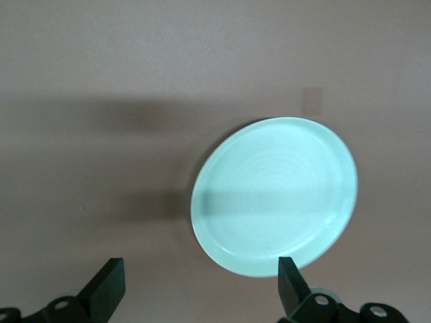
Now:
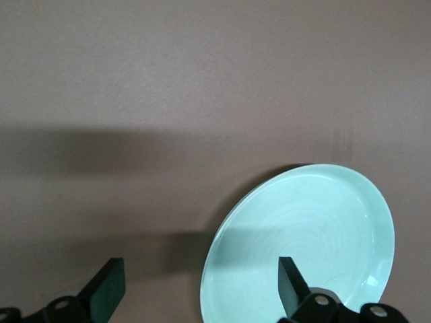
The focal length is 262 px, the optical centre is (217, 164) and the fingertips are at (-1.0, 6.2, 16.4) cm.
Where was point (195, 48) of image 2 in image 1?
[182, 25]
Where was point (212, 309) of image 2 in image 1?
[209, 237]
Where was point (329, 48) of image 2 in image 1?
[299, 16]
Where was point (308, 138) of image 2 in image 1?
[281, 95]
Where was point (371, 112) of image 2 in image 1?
[340, 72]
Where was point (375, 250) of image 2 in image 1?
[341, 190]
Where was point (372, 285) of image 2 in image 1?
[338, 219]
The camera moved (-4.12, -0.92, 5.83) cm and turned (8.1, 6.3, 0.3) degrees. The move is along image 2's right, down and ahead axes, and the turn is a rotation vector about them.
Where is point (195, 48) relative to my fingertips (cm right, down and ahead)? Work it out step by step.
Same point in image 1: (182, 25)
Lens distortion: small
With the camera's turn undone = (182, 25) rotated by (-8.1, -6.3, -0.3) degrees = (155, 67)
Parallax in x = 155 − 195 = -40 px
Pixels from centre = 155 − 217 = -62 px
Depth = (focal length × move right − pixels from centre × move ahead) ÷ parallax = (262 × (-4.12) − (-62) × 5.83) ÷ (-40) = (-1079.44 − (-361.46)) ÷ (-40) = -717.98 ÷ (-40) = 17.9 cm
Right of the camera = (x − centre x) × depth ÷ focal length = (195 − 217) × 17.9 ÷ 262 = -1.5 cm
Down from the camera = (y − centre y) × depth ÷ focal length = (48 − 164) × 17.9 ÷ 262 = -7.9 cm
From the fingertips = (right, down, depth) − fingertips = (-1.5, -7.9, 17.9) − (-1.0, 6.2, 16.4) = (-0.5, -14.1, 1.5) cm
Between the fingers? no
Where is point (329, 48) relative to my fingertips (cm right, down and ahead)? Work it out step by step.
Same point in image 1: (299, 16)
Lens distortion: small
With the camera's turn undone = (299, 16) rotated by (-8.1, -6.3, -0.3) degrees = (263, 64)
Parallax in x = 263 − 329 = -66 px
Pixels from centre = 263 − 217 = 46 px
Depth = (focal length × move right − pixels from centre × move ahead) ÷ parallax = (262 × (-4.12) − 46 × 5.83) ÷ (-66) = (-1079.44 − 268.18) ÷ (-66) = -1347.62 ÷ (-66) = 20.4 cm
Right of the camera ≈ 8.9 cm
Down from the camera ≈ -9.2 cm
From the fingertips = (right, down, depth) − fingertips = (8.9, -9.2, 20.4) − (-1.0, 6.2, 16.4) = (9.9, -15.4, 4.0) cm
Between the fingers? no
